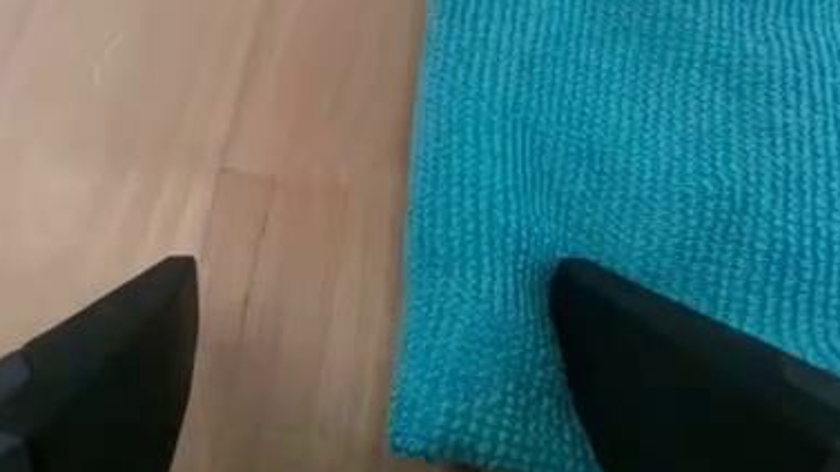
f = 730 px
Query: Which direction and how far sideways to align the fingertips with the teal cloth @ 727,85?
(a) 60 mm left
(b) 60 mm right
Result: b
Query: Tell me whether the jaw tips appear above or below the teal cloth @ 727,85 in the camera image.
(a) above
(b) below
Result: b
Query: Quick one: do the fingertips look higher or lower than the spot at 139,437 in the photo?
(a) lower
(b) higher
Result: b
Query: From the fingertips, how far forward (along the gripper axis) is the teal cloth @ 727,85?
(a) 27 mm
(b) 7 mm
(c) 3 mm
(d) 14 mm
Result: a
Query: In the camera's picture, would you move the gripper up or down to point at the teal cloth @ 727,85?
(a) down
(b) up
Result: b
